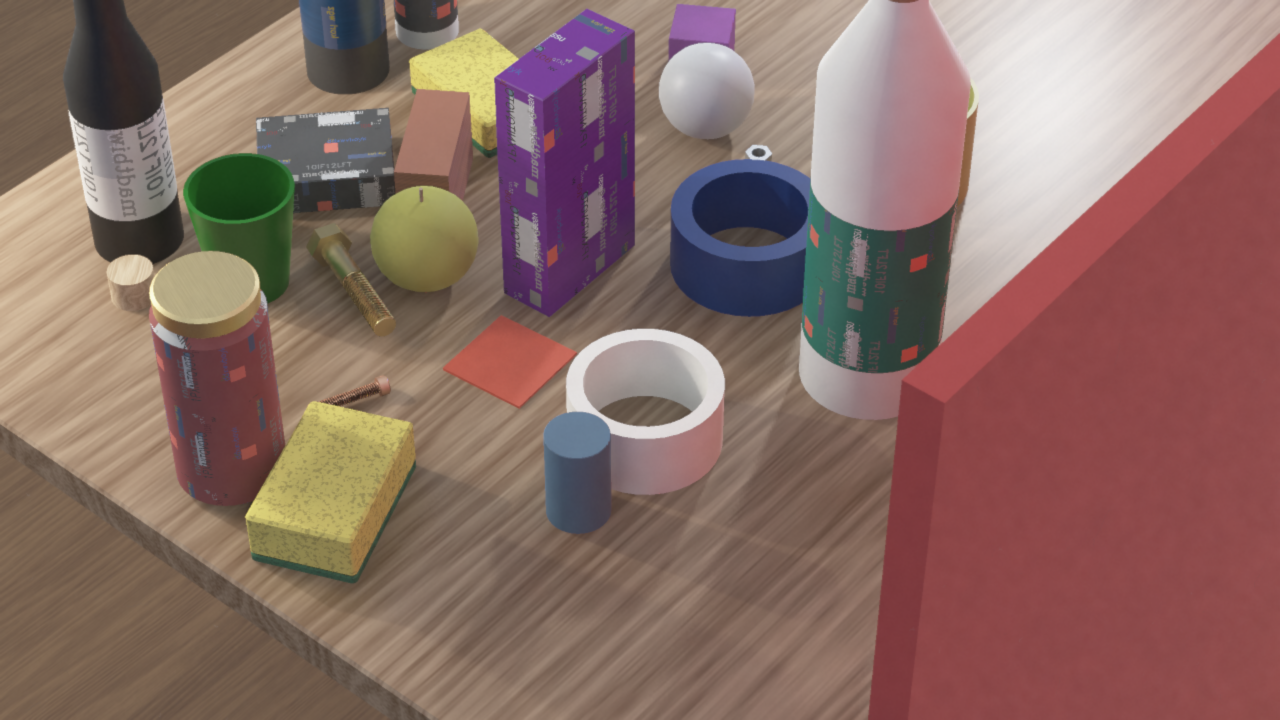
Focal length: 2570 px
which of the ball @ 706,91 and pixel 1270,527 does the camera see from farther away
The ball @ 706,91
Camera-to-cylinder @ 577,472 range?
1.50 m
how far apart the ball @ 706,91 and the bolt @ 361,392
0.34 m
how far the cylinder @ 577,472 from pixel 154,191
0.37 m
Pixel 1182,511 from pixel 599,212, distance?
0.50 m
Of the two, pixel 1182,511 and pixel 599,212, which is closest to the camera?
Pixel 1182,511
